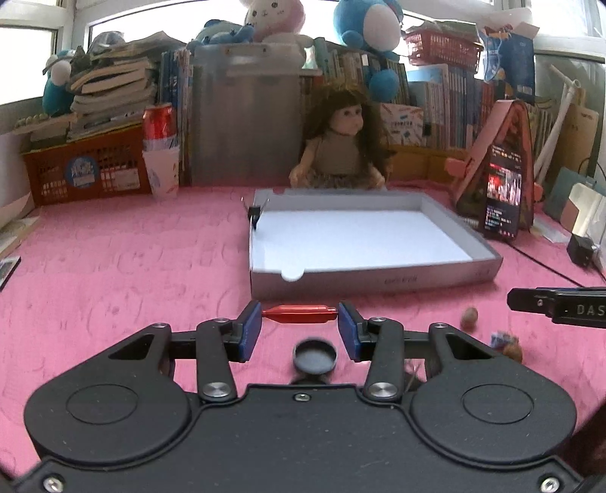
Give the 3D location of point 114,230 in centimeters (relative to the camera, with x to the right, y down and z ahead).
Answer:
(-29.7, -1.3, 37.7)

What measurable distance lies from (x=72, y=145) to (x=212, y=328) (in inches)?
24.66

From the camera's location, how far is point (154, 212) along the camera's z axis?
441 mm

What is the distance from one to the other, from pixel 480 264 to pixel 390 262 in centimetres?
11.1

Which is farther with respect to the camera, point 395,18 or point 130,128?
point 395,18

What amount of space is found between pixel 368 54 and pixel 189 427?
0.718 meters

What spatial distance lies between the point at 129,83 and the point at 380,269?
0.558 meters

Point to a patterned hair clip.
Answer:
[503,339]

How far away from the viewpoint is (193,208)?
460 millimetres

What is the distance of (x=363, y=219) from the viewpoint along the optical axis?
43.8 centimetres

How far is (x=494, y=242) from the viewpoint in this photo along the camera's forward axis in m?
0.394

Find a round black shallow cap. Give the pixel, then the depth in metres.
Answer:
[315,355], 0.201 metres

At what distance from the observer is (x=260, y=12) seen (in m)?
0.507

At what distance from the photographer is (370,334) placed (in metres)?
0.102

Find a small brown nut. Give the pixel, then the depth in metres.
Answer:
(471,316), 0.229 metres

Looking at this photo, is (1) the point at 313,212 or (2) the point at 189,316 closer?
(2) the point at 189,316

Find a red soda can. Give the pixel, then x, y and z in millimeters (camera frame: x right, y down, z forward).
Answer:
(158, 123), at (-253, -204, 424)

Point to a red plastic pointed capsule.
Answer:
(299,313)

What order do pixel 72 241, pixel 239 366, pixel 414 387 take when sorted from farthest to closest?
pixel 72 241
pixel 239 366
pixel 414 387

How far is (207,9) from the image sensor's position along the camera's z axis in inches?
21.79

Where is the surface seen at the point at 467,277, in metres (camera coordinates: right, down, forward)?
(0.192, 0.045, 0.286)

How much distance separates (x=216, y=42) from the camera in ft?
1.583
